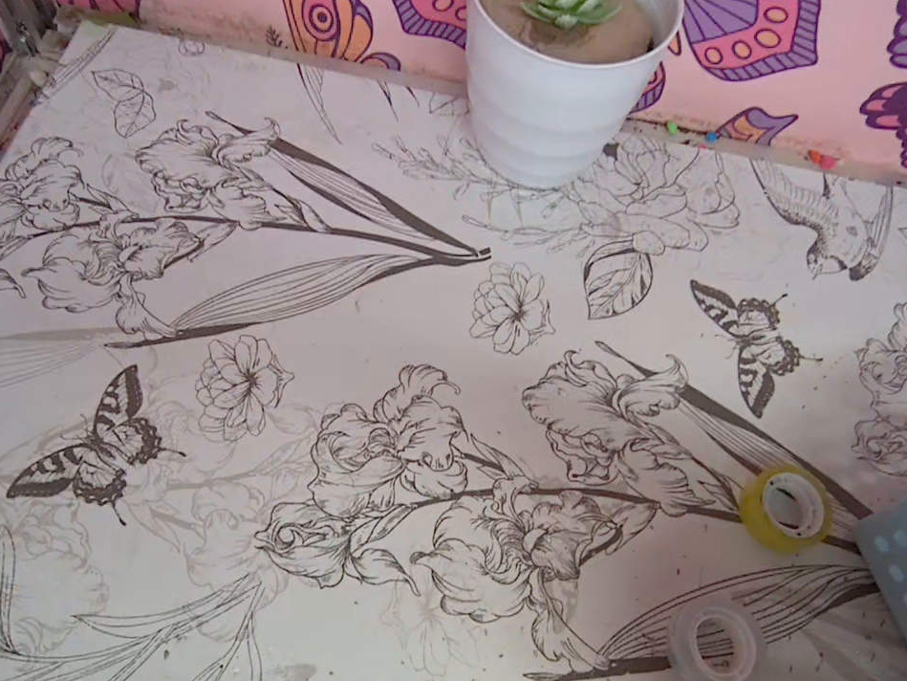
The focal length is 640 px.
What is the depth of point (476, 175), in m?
0.470
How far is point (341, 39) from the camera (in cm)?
52.1
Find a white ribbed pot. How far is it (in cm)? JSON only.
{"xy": [550, 109], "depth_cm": 38.5}
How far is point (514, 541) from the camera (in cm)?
36.5
